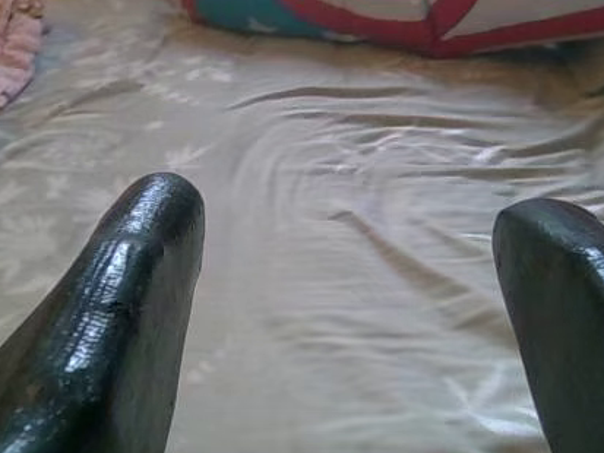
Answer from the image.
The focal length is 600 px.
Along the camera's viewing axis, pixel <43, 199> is 59.4 cm out.
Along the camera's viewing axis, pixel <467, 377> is 42.5 cm out.
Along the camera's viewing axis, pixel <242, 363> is 44.0 cm out.
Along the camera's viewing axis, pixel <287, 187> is 61.7 cm out.
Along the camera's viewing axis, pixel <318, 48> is 88.5 cm out.
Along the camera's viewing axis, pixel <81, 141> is 67.8 cm out.
